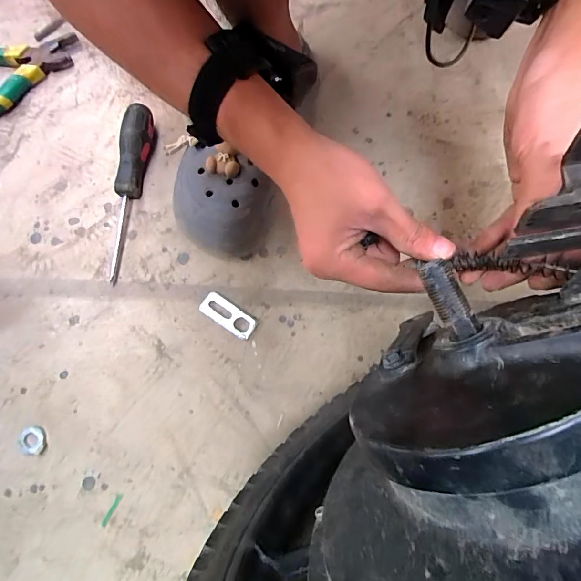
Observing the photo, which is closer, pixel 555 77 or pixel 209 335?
pixel 555 77

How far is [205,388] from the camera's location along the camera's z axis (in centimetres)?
37.0

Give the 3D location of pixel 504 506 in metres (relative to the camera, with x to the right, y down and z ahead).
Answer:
(0.068, 0.068, 0.121)

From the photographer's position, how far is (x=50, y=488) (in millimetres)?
349

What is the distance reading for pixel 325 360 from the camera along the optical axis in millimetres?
375

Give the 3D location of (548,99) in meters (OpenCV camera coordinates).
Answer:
(0.135, -0.100, 0.201)

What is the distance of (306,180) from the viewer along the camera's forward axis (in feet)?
0.784

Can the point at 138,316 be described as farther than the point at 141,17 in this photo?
Yes

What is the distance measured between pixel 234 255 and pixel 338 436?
0.206 m

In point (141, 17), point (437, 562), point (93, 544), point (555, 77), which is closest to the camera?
point (437, 562)

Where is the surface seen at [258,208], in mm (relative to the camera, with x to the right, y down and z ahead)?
(-31, -80, 375)

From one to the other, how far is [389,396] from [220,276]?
260 mm

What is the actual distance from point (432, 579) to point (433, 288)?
10.5 centimetres

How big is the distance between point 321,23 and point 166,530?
1.926 ft

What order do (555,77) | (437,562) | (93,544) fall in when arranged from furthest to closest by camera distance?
1. (93,544)
2. (555,77)
3. (437,562)

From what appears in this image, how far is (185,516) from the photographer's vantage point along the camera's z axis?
34.6 centimetres

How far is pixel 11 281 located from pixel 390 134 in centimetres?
44.1

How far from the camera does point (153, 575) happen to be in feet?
1.098

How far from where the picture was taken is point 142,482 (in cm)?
35.1

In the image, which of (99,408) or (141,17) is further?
(99,408)

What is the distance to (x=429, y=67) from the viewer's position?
1.502 ft

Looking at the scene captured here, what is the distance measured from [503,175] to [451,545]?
0.403 meters

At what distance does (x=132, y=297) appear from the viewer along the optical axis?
0.391m
